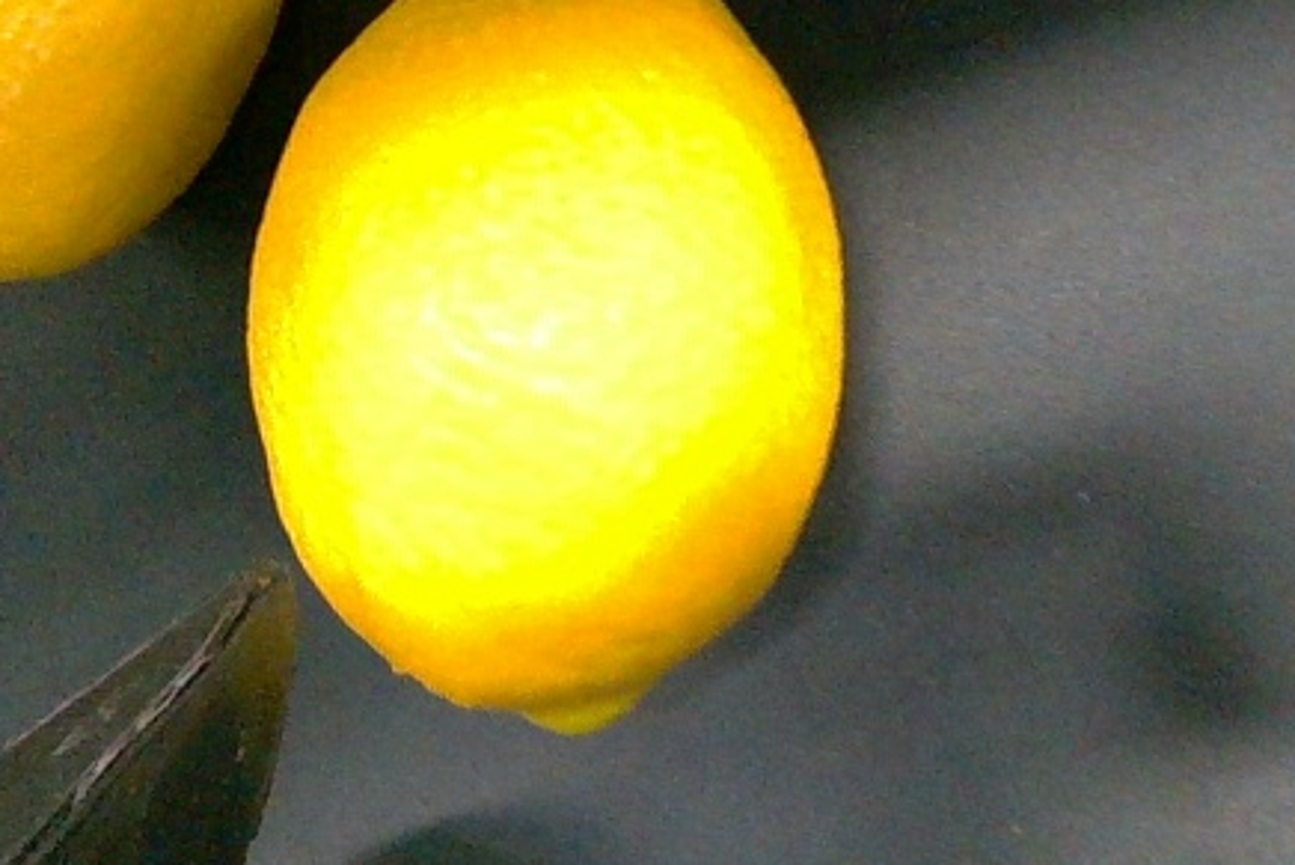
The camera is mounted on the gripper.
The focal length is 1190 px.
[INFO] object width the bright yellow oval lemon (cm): 6.7
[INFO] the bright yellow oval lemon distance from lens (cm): 10.4
